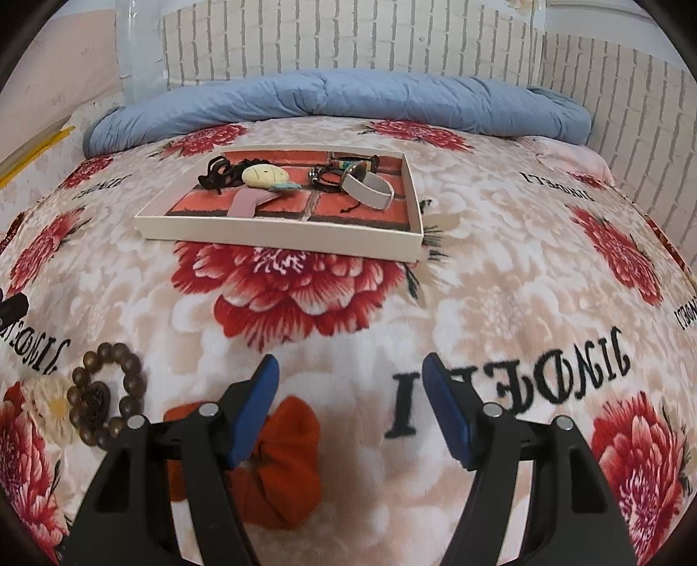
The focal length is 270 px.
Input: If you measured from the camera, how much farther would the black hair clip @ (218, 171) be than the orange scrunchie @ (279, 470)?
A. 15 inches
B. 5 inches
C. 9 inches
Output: C
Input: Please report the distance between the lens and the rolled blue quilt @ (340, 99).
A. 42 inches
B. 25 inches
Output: B
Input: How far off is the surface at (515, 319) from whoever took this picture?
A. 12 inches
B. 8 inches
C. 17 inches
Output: B
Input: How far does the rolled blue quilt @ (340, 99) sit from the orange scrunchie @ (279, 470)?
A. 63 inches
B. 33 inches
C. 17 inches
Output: B
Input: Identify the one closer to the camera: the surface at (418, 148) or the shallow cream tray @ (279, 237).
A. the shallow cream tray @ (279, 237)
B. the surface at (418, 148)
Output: A
